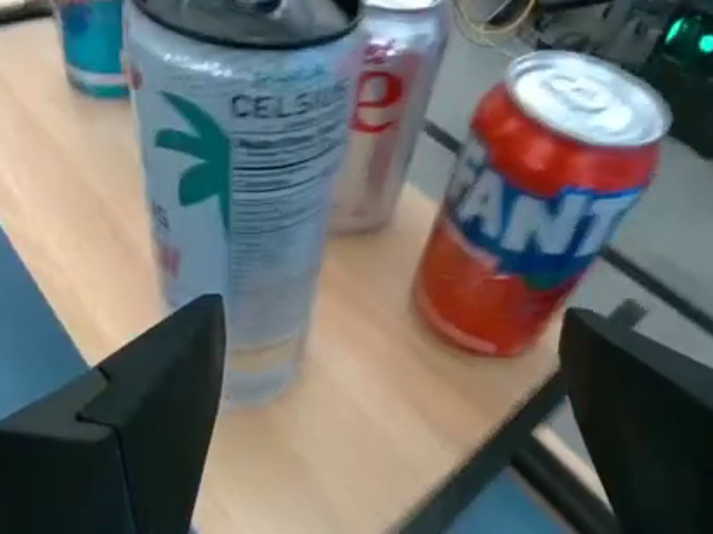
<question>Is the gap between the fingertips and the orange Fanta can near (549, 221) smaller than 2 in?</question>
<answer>Nope.</answer>
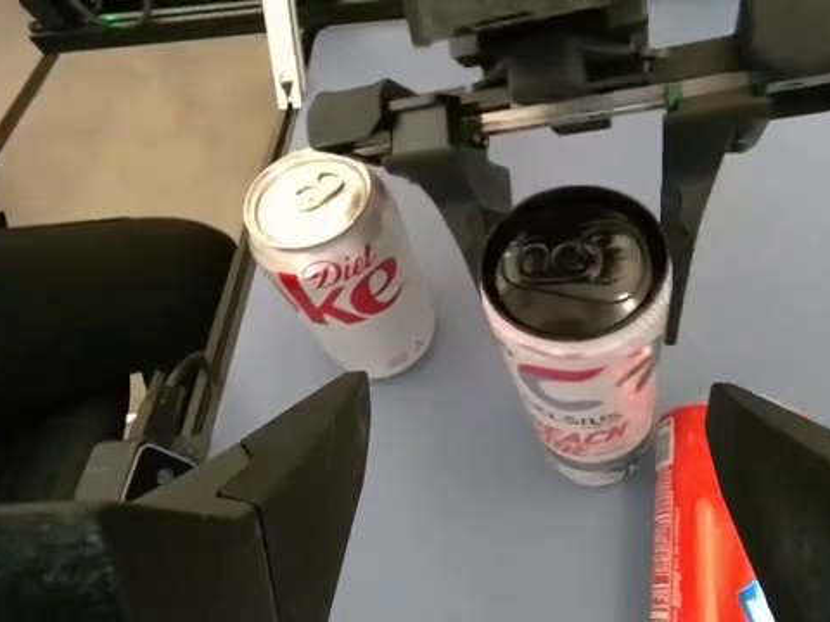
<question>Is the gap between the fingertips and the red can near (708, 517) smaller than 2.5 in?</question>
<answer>Nope.</answer>
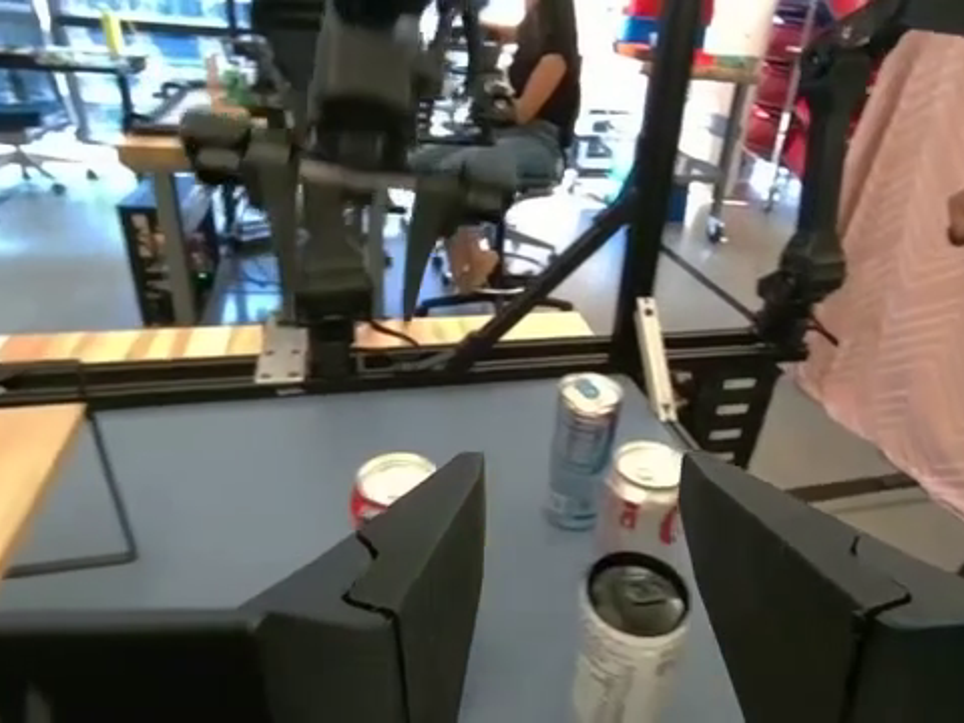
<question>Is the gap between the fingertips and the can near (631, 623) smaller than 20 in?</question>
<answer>Yep.</answer>
